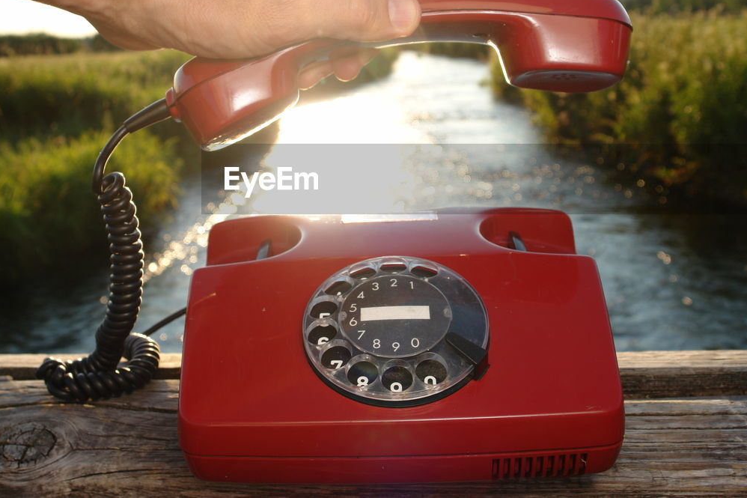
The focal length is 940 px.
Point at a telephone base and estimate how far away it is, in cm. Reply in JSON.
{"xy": [405, 468], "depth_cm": 37.9}
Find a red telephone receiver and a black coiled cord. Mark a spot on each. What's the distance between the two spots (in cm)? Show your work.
Red telephone receiver: pixel (450, 16), depth ≈ 46.7 cm
Black coiled cord: pixel (122, 293), depth ≈ 48.3 cm
Offset in the image plane ≈ 21.8 cm
Depth offset = 48.3 - 46.7 = 1.6 cm
Total distance = √(offset in the image plane² + depth offset²) = √(21.8² + 1.6²) = 21.9 cm
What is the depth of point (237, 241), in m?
0.484
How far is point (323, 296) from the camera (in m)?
0.420
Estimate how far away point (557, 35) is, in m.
0.470
